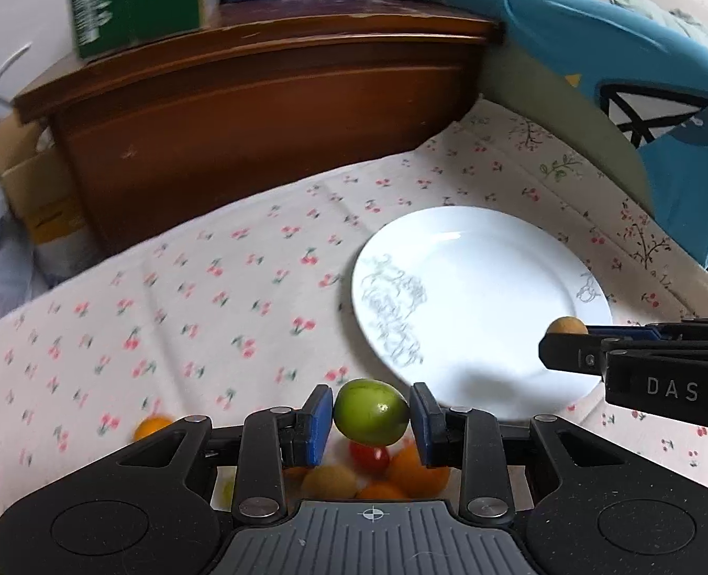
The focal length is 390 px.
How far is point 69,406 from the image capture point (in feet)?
0.705

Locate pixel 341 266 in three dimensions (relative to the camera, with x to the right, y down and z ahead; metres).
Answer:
(-0.010, -0.017, 0.312)

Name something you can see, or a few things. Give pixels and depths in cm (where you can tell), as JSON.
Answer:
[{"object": "lone orange", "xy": [151, 427]}, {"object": "wooden headboard", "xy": [269, 110], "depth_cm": 34.6}, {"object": "green fruit", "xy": [371, 411], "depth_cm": 14.1}, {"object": "white plate", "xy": [499, 273], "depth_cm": 30.7}, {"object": "brown fruit", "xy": [566, 326]}, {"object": "blue cushion", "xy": [651, 110], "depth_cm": 22.5}]

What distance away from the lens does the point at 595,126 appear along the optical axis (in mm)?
287

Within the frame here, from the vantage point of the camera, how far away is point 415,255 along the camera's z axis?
0.315 meters

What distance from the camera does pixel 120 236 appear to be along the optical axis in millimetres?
368

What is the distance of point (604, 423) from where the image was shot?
0.707 ft

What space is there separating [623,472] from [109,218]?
1.441 feet

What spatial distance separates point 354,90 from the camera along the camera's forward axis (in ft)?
1.194

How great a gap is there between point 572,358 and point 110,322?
310mm

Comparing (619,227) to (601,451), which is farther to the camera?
(619,227)

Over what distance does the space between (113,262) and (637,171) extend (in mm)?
463

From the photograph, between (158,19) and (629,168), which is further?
(629,168)

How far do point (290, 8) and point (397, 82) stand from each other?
14.2cm

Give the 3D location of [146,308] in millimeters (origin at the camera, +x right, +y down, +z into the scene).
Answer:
(-161, 15, 274)

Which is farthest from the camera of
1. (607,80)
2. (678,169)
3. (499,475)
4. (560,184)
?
(560,184)

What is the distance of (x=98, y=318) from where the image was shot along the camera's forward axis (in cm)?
26.5

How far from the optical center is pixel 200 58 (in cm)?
26.8
